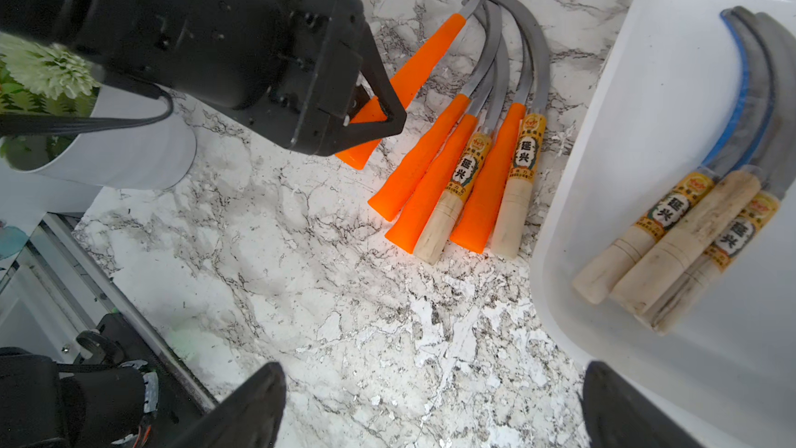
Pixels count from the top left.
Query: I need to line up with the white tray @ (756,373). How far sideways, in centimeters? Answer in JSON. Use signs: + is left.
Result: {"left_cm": -23.5}
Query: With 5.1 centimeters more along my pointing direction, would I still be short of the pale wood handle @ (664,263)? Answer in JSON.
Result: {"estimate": true}
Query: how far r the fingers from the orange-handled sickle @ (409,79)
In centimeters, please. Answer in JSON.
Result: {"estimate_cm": 17.5}
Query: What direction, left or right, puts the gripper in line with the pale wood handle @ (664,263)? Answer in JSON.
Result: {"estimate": "right"}
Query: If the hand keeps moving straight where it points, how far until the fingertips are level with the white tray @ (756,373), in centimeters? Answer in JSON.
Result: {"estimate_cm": 8.7}
